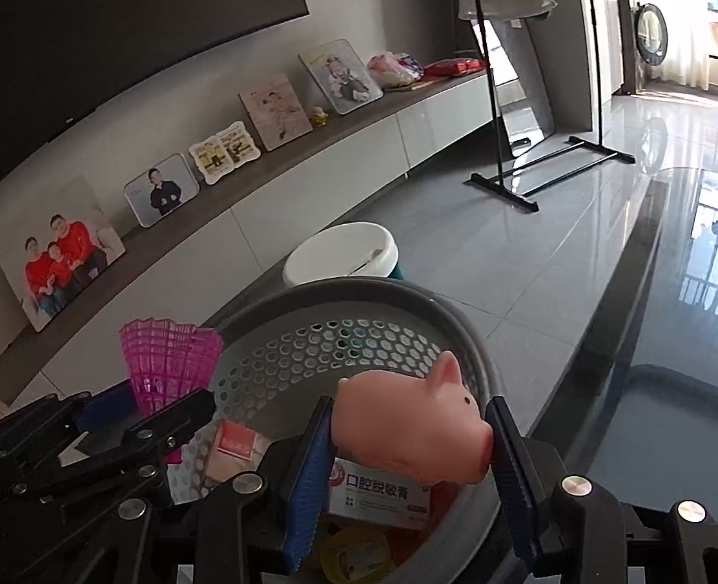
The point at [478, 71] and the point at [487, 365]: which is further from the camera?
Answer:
The point at [478, 71]
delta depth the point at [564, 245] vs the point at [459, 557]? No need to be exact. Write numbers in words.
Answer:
Eighty-four centimetres
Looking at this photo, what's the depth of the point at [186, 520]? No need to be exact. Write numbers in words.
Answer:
Seven centimetres
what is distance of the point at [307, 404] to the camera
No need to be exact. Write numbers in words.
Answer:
Thirty-eight centimetres
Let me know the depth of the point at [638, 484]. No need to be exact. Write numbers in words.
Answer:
Fifteen centimetres
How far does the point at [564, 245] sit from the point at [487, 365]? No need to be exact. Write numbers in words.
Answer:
Ninety-three centimetres
